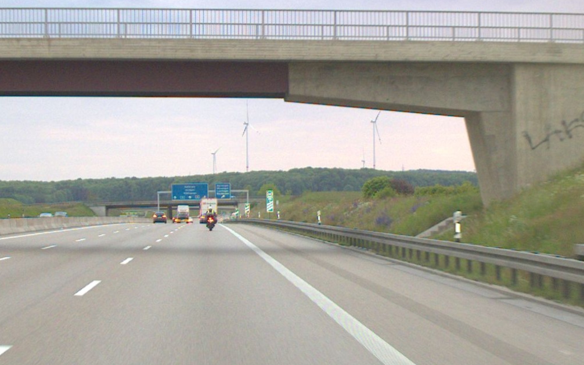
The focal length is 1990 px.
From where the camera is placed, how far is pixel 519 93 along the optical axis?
6805cm

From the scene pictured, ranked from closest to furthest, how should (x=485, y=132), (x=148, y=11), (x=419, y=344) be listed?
(x=419, y=344) → (x=148, y=11) → (x=485, y=132)

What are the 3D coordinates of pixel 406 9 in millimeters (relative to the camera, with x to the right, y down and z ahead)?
(3801, -5724, 66678)

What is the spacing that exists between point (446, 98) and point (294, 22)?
795cm

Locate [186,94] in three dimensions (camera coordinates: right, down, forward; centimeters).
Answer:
(-379, -314, 7151)

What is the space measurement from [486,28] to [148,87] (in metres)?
11.6

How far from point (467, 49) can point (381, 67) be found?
122 inches

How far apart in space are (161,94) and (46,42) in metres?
6.66

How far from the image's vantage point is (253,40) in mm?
66339

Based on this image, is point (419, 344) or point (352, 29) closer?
point (419, 344)

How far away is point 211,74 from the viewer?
67.8 m

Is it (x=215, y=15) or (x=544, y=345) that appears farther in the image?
(x=215, y=15)

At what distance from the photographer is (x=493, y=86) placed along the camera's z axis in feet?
223

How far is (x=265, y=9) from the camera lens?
66.5m

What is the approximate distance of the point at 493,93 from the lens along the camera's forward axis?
68.0 m

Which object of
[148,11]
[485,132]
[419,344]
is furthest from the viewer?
[485,132]

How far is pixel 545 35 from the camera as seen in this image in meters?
66.9

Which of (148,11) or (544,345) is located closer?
(544,345)

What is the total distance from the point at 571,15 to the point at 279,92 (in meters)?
10.9

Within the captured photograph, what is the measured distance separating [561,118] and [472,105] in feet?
10.1

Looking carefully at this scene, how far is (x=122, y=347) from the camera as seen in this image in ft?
67.9

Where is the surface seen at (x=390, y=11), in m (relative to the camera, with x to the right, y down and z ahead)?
(3.29, -5.68, 66.67)

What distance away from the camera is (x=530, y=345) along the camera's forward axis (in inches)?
853
